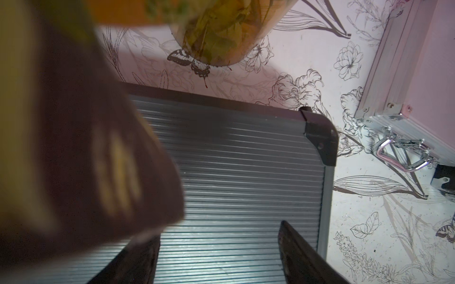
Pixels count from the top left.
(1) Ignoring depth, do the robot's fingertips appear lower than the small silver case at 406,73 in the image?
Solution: yes
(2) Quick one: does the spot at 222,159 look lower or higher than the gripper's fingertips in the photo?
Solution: higher
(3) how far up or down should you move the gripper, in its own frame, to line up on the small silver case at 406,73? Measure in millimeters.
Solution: up 62 millimeters
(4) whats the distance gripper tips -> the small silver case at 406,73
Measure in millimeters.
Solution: 345 millimeters
